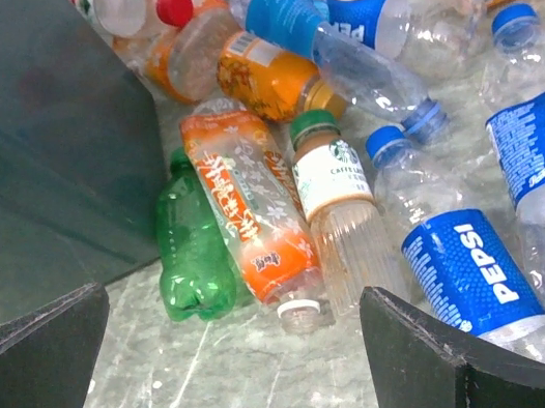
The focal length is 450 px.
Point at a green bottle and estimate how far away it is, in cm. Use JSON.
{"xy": [193, 249], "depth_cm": 36.3}
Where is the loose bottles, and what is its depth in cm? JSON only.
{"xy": [467, 269], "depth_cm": 26.1}
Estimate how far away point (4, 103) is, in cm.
26.3
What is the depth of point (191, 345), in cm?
39.0
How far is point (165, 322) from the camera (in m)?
0.410
